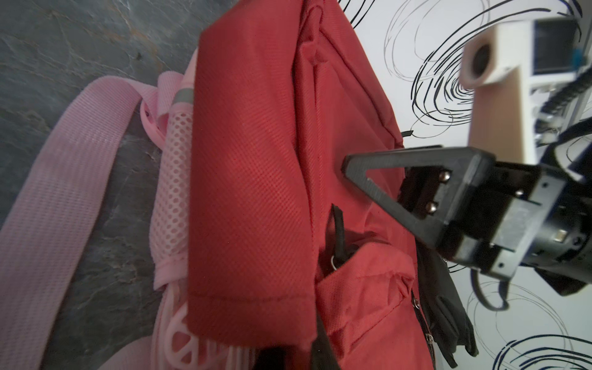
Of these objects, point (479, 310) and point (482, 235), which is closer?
point (482, 235)

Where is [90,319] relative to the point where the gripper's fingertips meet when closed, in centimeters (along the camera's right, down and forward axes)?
(-9.7, 0.8, 0.2)

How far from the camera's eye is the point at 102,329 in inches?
3.91

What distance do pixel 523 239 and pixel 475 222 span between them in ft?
0.072

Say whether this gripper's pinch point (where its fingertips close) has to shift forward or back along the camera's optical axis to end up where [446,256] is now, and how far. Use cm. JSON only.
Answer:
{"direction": "forward", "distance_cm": 3.9}

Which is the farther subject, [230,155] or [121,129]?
[121,129]

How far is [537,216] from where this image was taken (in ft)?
0.371

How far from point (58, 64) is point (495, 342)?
0.944m

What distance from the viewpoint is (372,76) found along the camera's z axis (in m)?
0.211

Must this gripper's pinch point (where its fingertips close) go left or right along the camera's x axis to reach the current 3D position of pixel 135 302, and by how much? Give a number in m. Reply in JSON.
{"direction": "left", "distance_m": 0.086}

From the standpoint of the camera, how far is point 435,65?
1.619ft

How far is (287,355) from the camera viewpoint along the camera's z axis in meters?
0.062

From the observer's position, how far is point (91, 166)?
0.105 m

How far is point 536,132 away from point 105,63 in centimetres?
26.9

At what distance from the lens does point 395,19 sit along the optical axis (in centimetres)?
41.4

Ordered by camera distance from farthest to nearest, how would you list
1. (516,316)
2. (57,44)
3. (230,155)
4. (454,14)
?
1. (516,316)
2. (454,14)
3. (57,44)
4. (230,155)

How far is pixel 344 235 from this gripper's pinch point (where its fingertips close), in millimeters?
70

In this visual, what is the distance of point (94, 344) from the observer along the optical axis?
96mm

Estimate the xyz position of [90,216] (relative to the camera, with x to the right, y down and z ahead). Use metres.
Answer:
(-0.100, 0.014, 0.101)

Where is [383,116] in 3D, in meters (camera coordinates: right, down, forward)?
(0.106, -0.078, 0.246)

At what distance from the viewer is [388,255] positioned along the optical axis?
0.585 ft

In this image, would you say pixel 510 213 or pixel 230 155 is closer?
pixel 230 155

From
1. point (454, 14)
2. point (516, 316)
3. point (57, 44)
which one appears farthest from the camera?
point (516, 316)

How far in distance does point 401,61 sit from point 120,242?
23.40 inches

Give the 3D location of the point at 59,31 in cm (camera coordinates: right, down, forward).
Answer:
(-12.7, -7.9, 11.1)

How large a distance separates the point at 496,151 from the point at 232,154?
0.174 meters
